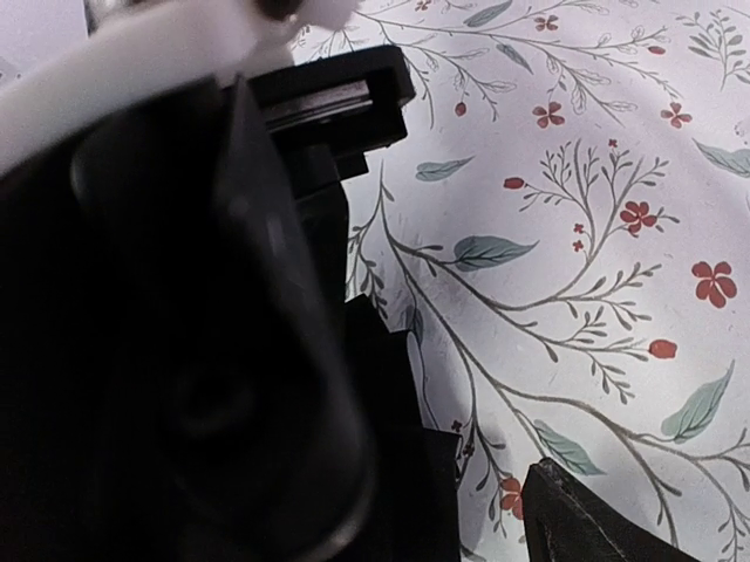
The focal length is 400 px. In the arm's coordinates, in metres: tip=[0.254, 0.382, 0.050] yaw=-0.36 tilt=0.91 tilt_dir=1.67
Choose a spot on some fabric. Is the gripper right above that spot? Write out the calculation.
Fabric: pixel (553, 228)
Spot straight below the gripper: (444, 461)
Gap right in the picture ≈ 0.048 m
Gap up in the picture ≈ 0.078 m
Picture right, in the arm's axes = (cos(yaw), sin(yaw)) = (cos(-0.36), sin(-0.36)) = (0.936, -0.352)
Picture up, in the arm's axes = (-sin(yaw), cos(yaw)) = (0.352, 0.936)
Move = gap right · picture right + gap up · picture up = 0.048 · (0.936, -0.352) + 0.078 · (0.352, 0.936) = (0.072, 0.056) m
New position = tip + move = (0.254, 0.382) + (0.072, 0.056) = (0.326, 0.438) m
Distance to move = √(0.072² + 0.056²) = 0.091 m
Lined up (within 0.02 m)? 0.091 ≥ 0.02, so no
